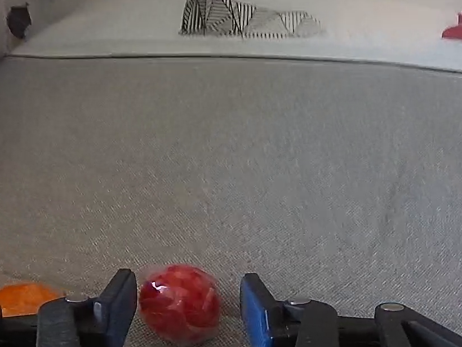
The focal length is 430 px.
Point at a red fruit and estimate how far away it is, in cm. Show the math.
Pixel: (179, 304)
Endpoints: (179, 264), (179, 346)
Size in the image = 346 - 264 = 82 px
Physical size: about 3.2 cm
Depth = focal length * physical size / size in the image = 430 * 3.2 / 82 = 16.8 cm
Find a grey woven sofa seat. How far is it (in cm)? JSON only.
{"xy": [249, 154], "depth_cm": 23.7}
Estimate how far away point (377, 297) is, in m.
0.167
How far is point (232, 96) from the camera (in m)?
0.277
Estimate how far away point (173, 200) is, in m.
0.221
